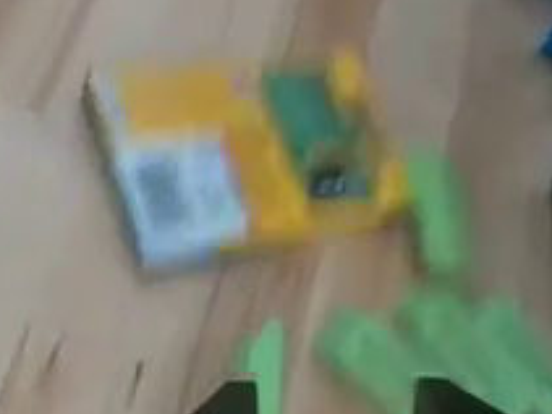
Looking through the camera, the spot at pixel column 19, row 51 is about 30.5 cm away.
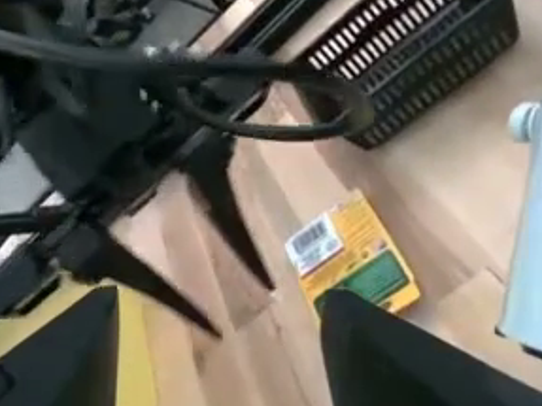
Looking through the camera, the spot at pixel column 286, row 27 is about 67.5 cm away.
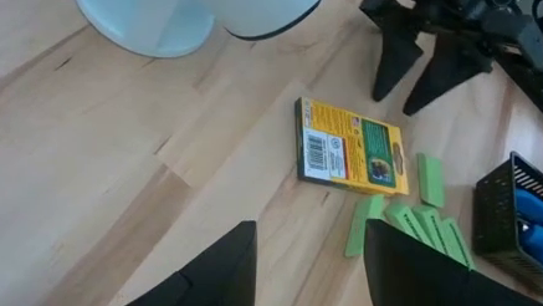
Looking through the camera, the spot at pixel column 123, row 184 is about 25.0 cm away.
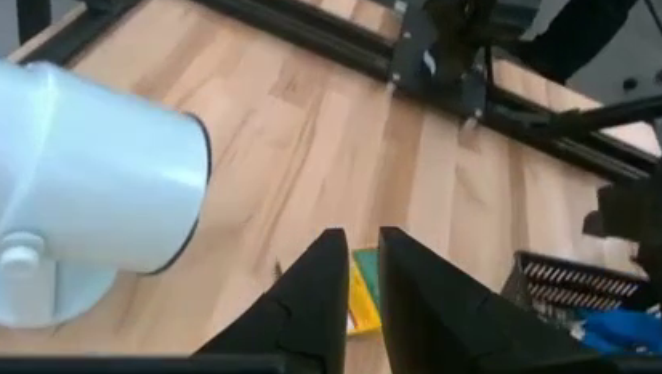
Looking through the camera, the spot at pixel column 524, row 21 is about 55.2 cm away.
